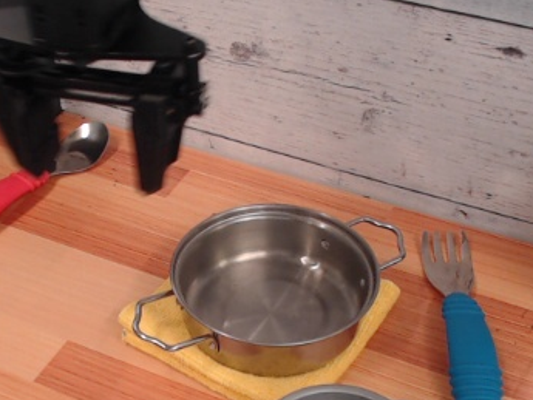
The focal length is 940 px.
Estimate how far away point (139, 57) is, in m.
0.35
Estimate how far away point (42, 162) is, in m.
0.41
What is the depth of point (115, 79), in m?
0.37
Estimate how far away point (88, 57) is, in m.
0.35
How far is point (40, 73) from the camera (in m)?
0.38
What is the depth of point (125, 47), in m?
0.35
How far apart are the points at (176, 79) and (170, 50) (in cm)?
1.7
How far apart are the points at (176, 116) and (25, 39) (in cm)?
6.5
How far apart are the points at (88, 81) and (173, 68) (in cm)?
3.6
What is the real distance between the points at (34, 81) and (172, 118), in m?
0.06
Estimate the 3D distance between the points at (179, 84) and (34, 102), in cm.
7.1
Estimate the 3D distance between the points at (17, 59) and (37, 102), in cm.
2.3
